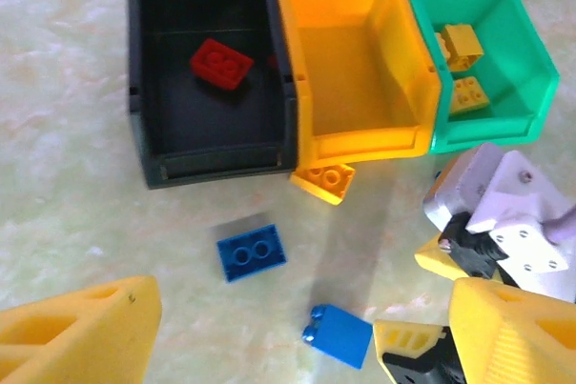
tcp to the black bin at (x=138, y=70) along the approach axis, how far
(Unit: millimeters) approximately 194 millimeters
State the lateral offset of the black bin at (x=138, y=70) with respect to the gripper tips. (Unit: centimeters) 12.2 centimeters to the left
